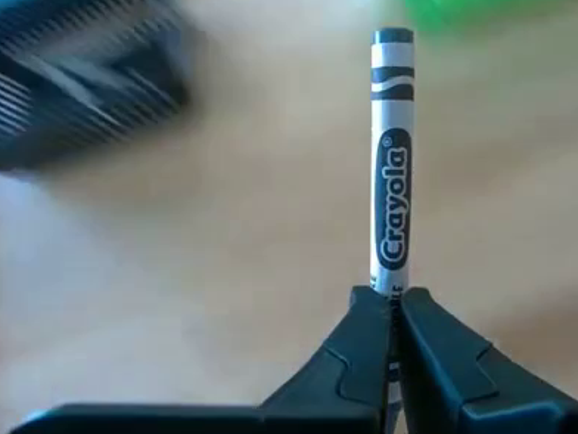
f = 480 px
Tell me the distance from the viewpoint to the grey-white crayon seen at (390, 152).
0.095 m

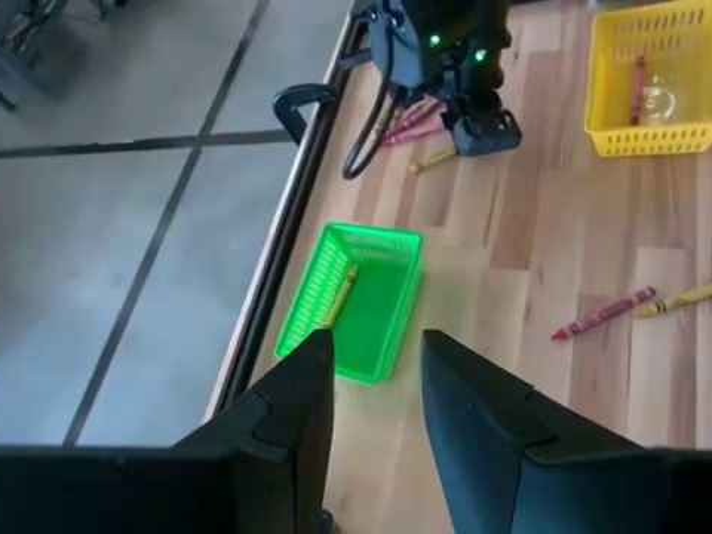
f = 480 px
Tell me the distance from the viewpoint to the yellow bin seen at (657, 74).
0.502 m

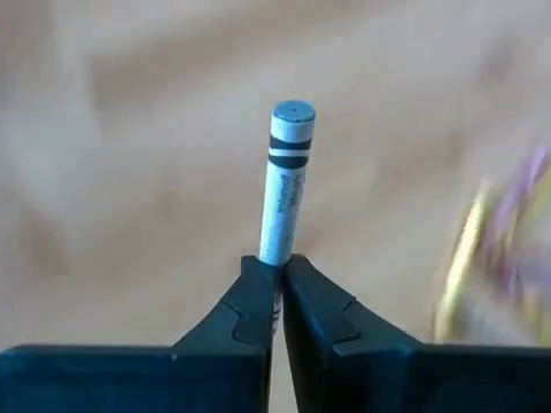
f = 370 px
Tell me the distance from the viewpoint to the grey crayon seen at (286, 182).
0.084 m

